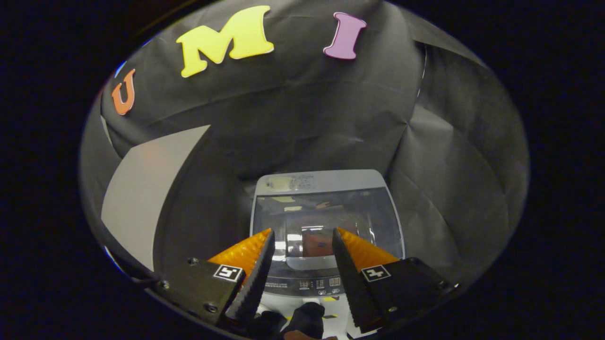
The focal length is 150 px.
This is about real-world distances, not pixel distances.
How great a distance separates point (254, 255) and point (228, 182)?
0.855 ft

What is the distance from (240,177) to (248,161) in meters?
0.19

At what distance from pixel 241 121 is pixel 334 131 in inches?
17.04

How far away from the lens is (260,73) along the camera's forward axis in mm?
396

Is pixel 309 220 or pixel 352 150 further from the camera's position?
pixel 352 150

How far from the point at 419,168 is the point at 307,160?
598 mm

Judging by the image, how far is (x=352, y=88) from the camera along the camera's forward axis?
1.691 feet

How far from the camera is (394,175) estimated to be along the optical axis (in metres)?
0.69

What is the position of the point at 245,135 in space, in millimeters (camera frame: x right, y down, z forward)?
(-277, -212, 638)

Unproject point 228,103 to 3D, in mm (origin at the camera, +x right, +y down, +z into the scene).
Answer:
(-296, -316, 469)

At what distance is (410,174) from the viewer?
0.60 m

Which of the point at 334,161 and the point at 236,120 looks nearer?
the point at 236,120

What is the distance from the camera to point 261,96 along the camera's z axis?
1.590 feet

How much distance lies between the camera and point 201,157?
0.720ft

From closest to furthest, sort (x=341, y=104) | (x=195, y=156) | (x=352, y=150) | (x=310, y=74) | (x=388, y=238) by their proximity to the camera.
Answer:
(x=195, y=156), (x=388, y=238), (x=310, y=74), (x=341, y=104), (x=352, y=150)

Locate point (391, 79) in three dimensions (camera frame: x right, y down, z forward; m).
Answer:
(0.334, -0.438, 0.425)

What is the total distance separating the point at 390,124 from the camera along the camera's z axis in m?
0.58

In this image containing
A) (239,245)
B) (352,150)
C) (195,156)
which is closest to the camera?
(239,245)

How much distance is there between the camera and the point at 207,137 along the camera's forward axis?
237 mm

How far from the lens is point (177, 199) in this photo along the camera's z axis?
156 millimetres

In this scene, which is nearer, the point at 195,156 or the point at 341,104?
the point at 195,156

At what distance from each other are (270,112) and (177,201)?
1.733 feet

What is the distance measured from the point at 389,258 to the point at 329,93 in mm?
639
